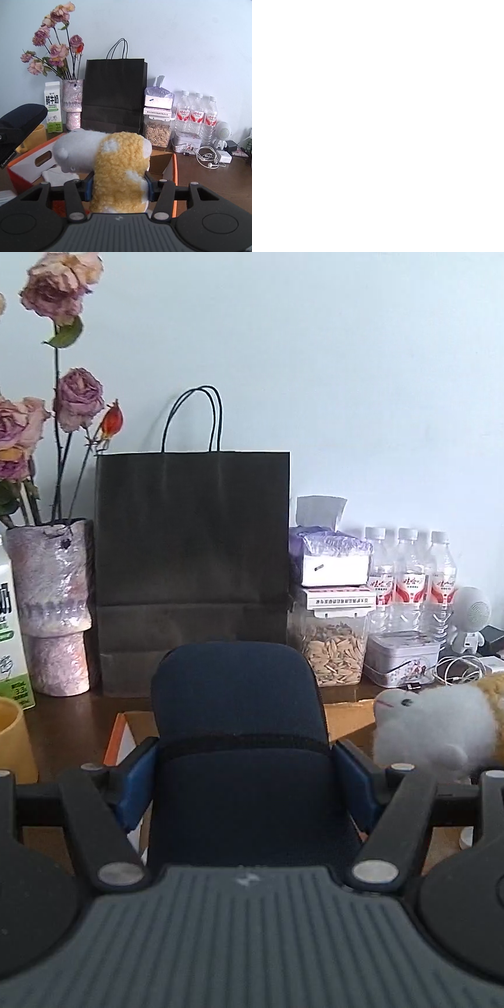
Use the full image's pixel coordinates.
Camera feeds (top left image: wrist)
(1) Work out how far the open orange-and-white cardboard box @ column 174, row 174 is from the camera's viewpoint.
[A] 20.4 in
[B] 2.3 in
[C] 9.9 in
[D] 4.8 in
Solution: C
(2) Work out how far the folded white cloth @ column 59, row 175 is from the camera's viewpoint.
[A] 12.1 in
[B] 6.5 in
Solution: A
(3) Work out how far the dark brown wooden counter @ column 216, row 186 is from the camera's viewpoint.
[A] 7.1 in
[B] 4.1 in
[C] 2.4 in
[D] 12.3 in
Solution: D
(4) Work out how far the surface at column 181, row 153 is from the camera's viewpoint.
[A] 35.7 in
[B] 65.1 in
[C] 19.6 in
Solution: C
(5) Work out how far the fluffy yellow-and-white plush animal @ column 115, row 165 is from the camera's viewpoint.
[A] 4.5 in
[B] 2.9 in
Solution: A
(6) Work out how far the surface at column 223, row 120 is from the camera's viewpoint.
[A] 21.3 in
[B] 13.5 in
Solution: A
